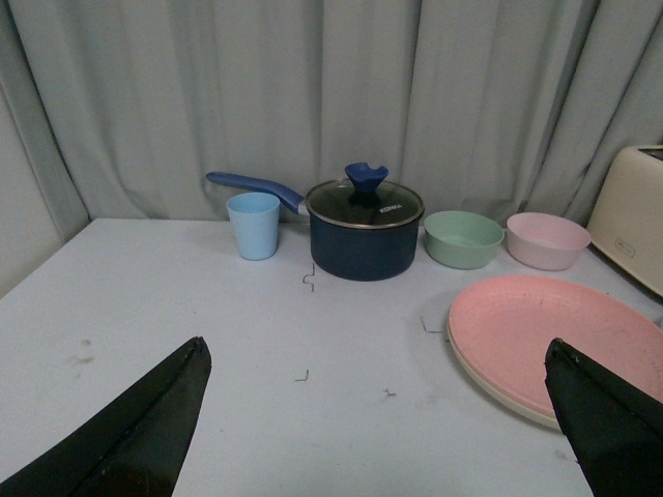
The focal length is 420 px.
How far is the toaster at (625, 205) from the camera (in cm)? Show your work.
Physical span ≈ 18.0 cm
Edge pixels: (625, 148), (625, 269)
Span in the image = 269 − 148 = 121 px
Distance = focal length × physical span / span in the image = 420 × 18.0 / 121 = 62.5 cm
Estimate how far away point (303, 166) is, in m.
0.65
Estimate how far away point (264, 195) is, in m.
0.62
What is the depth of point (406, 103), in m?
0.60
